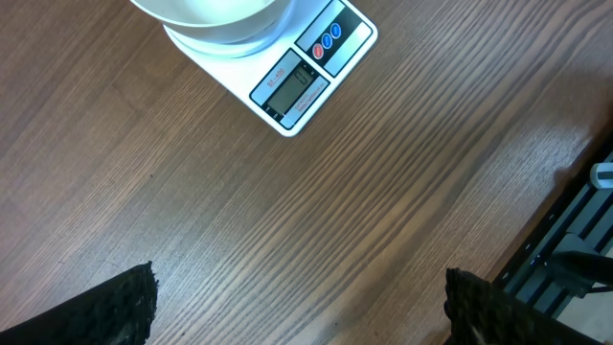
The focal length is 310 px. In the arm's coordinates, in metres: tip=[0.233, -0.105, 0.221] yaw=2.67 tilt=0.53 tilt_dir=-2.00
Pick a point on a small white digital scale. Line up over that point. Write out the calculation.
Small white digital scale: at (283, 68)
Spot straight below the gripper: (311, 220)
Error right in the image ≈ -0.029 m
Error up in the image ≈ 0.156 m
Image right, in the arm's axes = (cos(yaw), sin(yaw)) = (cos(2.67), sin(2.67)) = (-0.891, 0.454)
Image up, in the arm's axes = (-sin(yaw), cos(yaw)) = (-0.454, -0.891)
Move = error right × image right + error up × image up = -0.029 × (-0.891, 0.454) + 0.156 × (-0.454, -0.891) = (-0.045, -0.152) m
Goal = tip + move = (0.233, -0.105) + (-0.045, -0.152) = (0.188, -0.257) m
Distance to move = √((-0.045)² + (-0.152)²) = 0.159 m
Lined up already (within 0.02 m)? 0.159 ≥ 0.02, so no
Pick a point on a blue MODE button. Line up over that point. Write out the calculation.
Blue MODE button: at (335, 29)
Spot straight below the gripper: (311, 220)
Error right in the image ≈ 0.024 m
Error up in the image ≈ 0.199 m
Image right, in the arm's axes = (cos(yaw), sin(yaw)) = (cos(2.67), sin(2.67)) = (-0.891, 0.454)
Image up, in the arm's axes = (-sin(yaw), cos(yaw)) = (-0.454, -0.891)
Move = error right × image right + error up × image up = 0.024 × (-0.891, 0.454) + 0.199 × (-0.454, -0.891) = (-0.112, -0.166) m
Goal = tip + move = (0.233, -0.105) + (-0.112, -0.166) = (0.121, -0.271) m
Distance to move = √((-0.112)² + (-0.166)²) = 0.200 m
Lined up already (within 0.02 m)? 0.200 ≥ 0.02, so no
